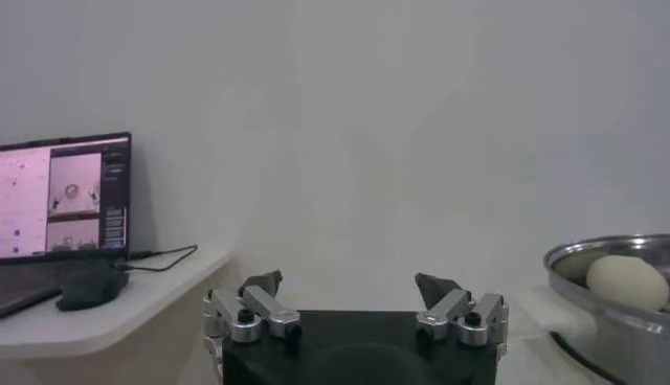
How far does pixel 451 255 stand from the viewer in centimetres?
64.1

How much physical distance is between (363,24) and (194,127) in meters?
0.382

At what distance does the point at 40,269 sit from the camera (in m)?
0.625

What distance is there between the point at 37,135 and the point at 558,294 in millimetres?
971

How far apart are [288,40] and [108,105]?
15.61 inches

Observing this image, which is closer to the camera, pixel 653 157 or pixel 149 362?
pixel 653 157

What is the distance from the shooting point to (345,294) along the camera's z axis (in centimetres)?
66.9

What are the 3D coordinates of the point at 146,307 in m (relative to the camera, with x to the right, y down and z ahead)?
(-0.235, 0.139, 0.421)

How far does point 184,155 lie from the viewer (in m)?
0.689

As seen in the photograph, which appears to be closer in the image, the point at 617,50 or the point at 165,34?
the point at 617,50

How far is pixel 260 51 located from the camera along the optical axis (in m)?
0.658

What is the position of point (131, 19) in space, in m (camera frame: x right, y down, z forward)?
(-0.411, -0.350, 0.683)

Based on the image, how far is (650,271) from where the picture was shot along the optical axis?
0.406 metres

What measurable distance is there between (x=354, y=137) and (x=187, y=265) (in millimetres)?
376

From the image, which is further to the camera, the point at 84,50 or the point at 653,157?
the point at 84,50

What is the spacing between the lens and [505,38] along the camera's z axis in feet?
1.978

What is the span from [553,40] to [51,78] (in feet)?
3.211

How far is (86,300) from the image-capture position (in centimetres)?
43.0

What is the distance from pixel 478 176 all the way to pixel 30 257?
86.7 cm

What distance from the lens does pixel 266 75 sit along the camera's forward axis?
25.96 inches

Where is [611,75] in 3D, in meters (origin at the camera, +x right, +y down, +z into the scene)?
(0.472, -0.202, 0.583)
